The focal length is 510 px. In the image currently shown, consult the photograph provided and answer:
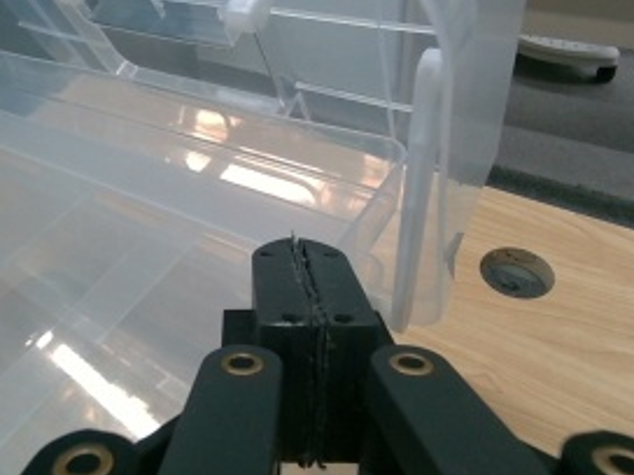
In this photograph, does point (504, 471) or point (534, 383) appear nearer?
point (504, 471)

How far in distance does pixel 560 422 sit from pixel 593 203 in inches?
45.82

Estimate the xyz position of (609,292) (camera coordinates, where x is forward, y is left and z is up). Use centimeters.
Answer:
(37.4, -19.9, -3.8)

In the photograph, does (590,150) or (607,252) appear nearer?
(607,252)

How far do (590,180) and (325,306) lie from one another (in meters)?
1.476

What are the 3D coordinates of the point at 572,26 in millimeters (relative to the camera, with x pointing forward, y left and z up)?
(1234, -569, 476)

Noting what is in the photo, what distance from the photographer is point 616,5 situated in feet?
3.839

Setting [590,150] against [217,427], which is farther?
[590,150]

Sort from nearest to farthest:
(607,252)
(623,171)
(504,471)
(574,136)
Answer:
(504,471) → (607,252) → (623,171) → (574,136)

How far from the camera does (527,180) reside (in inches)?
54.67

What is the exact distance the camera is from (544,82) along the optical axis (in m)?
1.740

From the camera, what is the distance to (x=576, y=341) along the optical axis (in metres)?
0.346

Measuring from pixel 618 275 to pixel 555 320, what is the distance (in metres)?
0.066

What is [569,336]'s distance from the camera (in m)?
0.348

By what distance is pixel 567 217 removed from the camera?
429 mm

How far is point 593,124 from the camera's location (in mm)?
1562

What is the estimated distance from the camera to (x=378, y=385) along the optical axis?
72 millimetres

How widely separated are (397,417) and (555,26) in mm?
1393

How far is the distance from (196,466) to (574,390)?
1.055ft

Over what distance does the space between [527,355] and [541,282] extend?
66 mm

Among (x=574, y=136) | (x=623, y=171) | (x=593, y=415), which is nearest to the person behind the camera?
(x=593, y=415)

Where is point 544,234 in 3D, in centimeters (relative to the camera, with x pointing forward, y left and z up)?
(41.7, -17.3, 0.2)

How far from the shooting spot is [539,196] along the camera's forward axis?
4.425 feet
